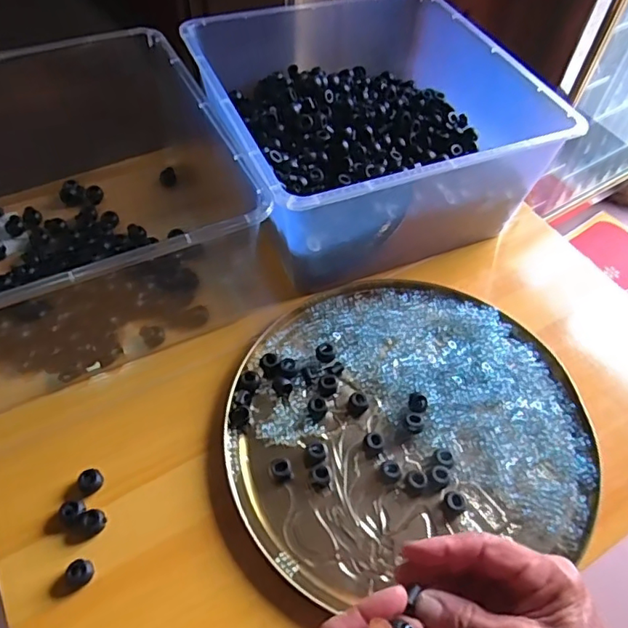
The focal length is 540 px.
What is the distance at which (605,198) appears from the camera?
53.71 inches

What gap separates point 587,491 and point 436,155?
36.3 centimetres

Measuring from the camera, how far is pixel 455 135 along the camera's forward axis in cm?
60.0

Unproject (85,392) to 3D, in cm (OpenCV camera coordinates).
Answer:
(-19.1, 6.6, 45.9)

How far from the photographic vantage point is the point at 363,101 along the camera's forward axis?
585 mm

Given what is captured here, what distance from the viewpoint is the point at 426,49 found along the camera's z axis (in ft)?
2.128

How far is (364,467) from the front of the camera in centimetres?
42.7

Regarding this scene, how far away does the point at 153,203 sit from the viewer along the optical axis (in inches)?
23.15

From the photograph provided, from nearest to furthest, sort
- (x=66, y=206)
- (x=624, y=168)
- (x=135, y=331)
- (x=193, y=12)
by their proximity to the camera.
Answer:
(x=135, y=331) < (x=66, y=206) < (x=193, y=12) < (x=624, y=168)

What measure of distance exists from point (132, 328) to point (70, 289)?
0.070 metres

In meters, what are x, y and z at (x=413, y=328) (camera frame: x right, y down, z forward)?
(0.093, 0.013, 0.499)

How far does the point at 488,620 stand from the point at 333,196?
291mm

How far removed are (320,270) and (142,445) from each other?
0.724 ft

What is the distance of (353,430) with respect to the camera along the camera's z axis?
0.444m

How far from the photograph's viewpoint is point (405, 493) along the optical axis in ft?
1.367

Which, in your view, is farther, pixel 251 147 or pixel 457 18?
pixel 457 18

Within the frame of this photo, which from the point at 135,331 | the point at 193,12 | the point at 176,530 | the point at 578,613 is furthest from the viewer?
the point at 193,12

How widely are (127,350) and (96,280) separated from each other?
76 mm

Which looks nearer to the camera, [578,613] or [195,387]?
[578,613]

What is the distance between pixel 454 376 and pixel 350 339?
9.7cm

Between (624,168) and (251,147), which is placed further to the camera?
(624,168)

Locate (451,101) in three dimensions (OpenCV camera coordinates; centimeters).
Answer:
(16.1, -24.8, 62.6)

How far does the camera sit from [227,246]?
554mm
